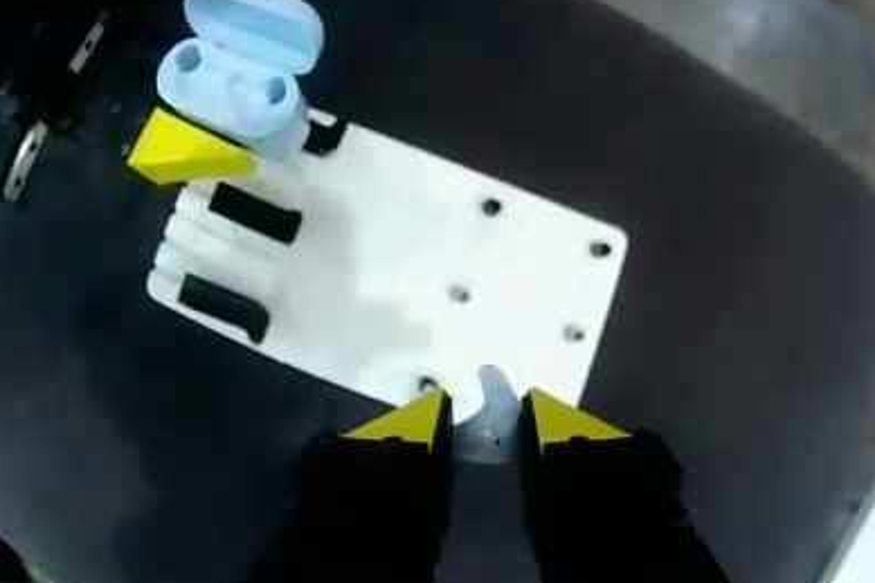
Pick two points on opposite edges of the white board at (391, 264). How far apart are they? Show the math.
Real span ≈ 15.6 cm
Endpoints: (345, 385), (433, 156)
Span in pixels = √((433 - 345)² + (385 - 156)²) = 245 px
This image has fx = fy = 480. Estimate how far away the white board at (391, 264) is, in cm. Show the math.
Distance = focal length × real span / span in pixels = 480 × 15.6 / 245 = 30.6 cm
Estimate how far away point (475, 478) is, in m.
0.283
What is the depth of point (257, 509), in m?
0.245
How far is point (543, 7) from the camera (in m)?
0.344
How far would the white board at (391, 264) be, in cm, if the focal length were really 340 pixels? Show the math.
Distance = focal length × real span / span in pixels = 340 × 15.6 / 245 = 21.6 cm
